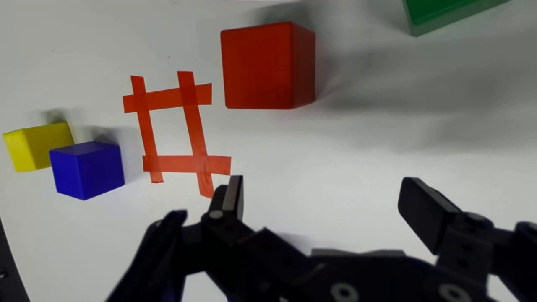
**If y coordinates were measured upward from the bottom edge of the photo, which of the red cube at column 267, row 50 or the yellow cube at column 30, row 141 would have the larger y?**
the red cube

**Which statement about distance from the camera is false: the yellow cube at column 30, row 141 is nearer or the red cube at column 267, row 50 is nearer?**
the yellow cube is nearer

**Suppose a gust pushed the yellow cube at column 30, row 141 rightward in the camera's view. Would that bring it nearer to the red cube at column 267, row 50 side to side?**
yes

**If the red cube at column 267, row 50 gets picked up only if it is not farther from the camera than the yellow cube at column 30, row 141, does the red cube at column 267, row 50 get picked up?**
yes

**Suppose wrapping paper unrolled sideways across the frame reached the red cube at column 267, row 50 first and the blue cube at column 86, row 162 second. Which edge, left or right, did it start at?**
right

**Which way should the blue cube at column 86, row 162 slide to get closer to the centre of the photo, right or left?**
right

